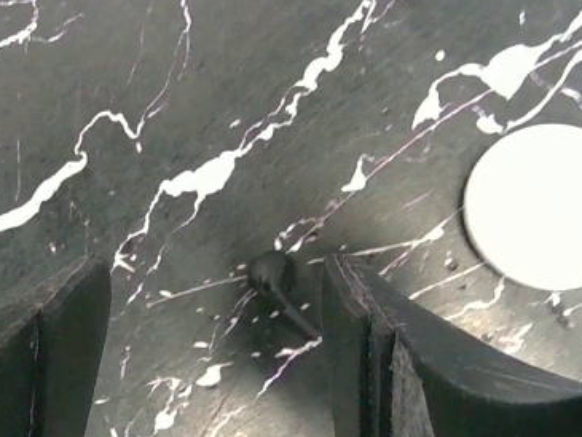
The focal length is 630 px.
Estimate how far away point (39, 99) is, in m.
0.240
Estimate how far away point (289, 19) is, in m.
0.225
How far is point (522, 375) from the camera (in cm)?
7.4
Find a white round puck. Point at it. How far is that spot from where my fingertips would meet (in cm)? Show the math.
Where the fingertips would meet: pixel (214, 264), depth ~ 14.9 cm
White round puck: pixel (554, 196), depth ~ 18.5 cm
Ahead = object depth - fingertip depth = 18.5 - 14.9 = 3.6 cm
Right of the fingertips ~ 9.9 cm
Down from the fingertips ~ -1.6 cm
Distance = sqrt(ahead**2 + right**2 + down**2) = sqrt(3.6**2 + 9.9**2 + (-1.6)**2) = 10.7 cm
